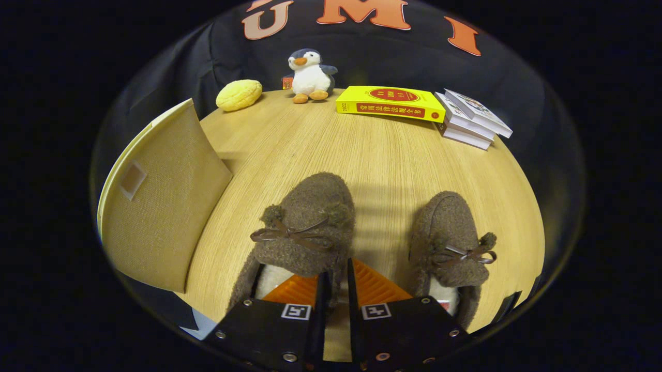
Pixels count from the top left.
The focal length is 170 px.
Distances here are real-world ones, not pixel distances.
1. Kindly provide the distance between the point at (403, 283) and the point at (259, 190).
Approx. 25.3 cm.
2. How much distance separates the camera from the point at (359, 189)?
Approx. 24.8 cm.
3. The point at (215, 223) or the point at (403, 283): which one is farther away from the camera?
The point at (215, 223).
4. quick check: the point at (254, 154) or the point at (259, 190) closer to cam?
The point at (259, 190).
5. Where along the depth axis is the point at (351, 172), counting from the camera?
Approx. 26.7 cm.
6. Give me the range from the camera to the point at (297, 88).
Approx. 41.4 cm.
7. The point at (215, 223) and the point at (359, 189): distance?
Approx. 23.3 cm.
